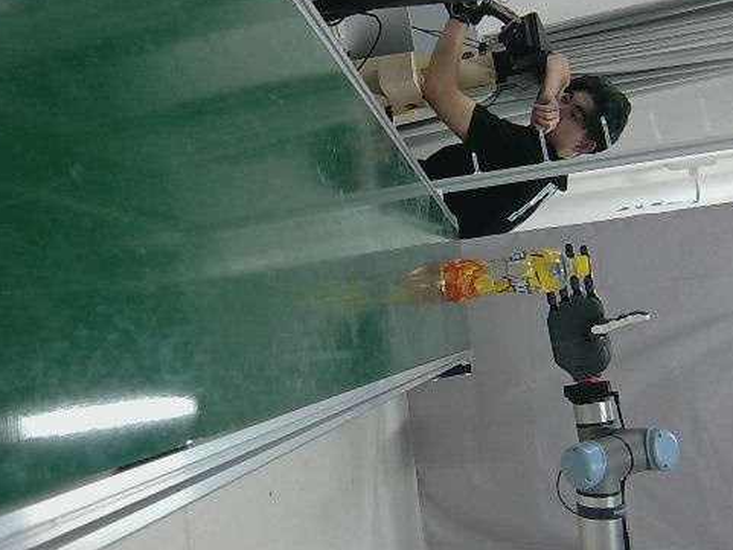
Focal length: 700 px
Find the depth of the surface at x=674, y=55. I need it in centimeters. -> Depth: 276.0cm.
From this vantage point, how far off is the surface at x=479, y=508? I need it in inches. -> Its depth is about 66.3in.
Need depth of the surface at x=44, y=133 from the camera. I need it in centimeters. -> Maybe 18.4cm.
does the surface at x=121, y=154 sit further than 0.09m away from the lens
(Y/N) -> Y
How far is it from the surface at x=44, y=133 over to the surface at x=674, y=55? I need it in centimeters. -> Around 299.3cm.
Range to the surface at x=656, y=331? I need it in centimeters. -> It's roughly 161.5cm from the lens.
